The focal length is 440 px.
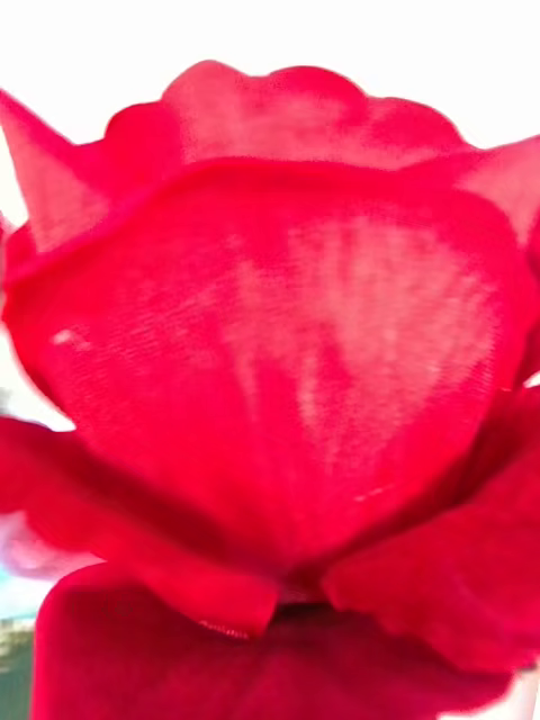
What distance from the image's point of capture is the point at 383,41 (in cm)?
16.1

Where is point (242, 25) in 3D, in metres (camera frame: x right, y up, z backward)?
(-0.008, 0.125, -0.163)

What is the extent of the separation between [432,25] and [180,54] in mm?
93

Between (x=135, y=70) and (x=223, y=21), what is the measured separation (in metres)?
0.037

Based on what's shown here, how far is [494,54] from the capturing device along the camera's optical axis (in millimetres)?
159

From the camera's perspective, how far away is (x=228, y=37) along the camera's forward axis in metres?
0.164

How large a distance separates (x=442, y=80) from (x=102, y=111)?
129 mm

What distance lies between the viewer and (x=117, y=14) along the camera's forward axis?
165mm

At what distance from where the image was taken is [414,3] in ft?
0.520

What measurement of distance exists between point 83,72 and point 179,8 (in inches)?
1.71

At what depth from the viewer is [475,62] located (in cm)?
16.0

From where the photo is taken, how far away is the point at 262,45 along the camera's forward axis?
16.3cm

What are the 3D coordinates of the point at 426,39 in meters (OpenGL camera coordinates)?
(0.059, 0.118, -0.160)

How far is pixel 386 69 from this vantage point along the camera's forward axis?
6.37 inches

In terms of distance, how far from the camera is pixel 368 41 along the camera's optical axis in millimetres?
161

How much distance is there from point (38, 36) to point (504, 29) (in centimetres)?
17.3

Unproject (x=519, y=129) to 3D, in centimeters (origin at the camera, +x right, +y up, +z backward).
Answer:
(9.4, 8.6, -16.2)
